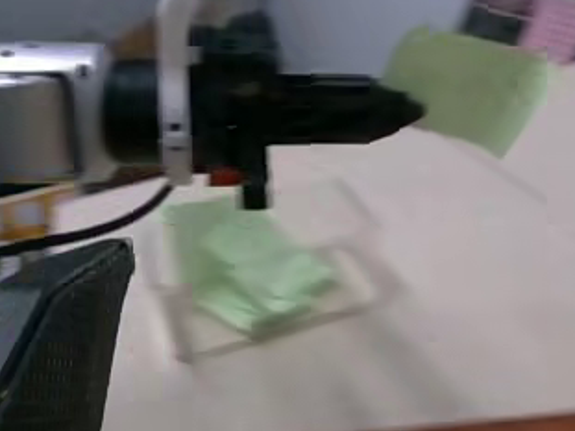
Tell me how far into the scene pixel (182, 387) sits, measured from the camera. [centimeters]
Answer: About 41.5 cm from the camera.
Tell me how far into the scene pixel (8, 171) sits, measured from the camera. [centimeters]
Answer: About 29.1 cm from the camera.
Tell me how far into the scene pixel (232, 123) sits, measured from the camera. [centimeters]
Answer: About 29.1 cm from the camera.
Tell me how far into the scene pixel (213, 19) sits, measured from the camera. [centimeters]
Answer: About 28.9 cm from the camera.
Tell me how far into the scene pixel (195, 167) sits, measured from the camera. [centimeters]
Answer: About 29.9 cm from the camera.
Tell me how far into the scene pixel (243, 422) sits, measured from the camera. [centimeters]
Answer: About 37.6 cm from the camera.
